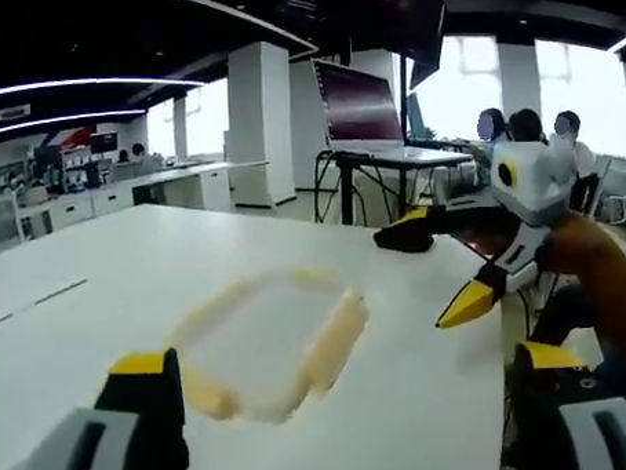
I want to know how far point (554, 77) is from the camera. Round it. Answer: approx. 9 ft
What's the distance between point (275, 127) and point (166, 252)? Round it. Answer: approx. 13 ft
Which one is more in the foreground, point (139, 138) or point (166, 252)? Answer: point (166, 252)
Is the distance from the camera to point (564, 174) greater than the distance to point (275, 127)? Yes or no? Answer: no
